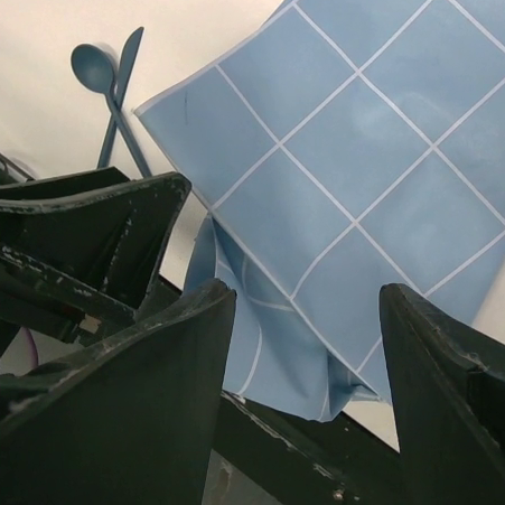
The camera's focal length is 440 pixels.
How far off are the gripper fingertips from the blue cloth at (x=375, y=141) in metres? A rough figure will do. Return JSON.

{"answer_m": 0.24}

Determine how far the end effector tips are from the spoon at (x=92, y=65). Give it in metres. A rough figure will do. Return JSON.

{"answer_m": 0.39}

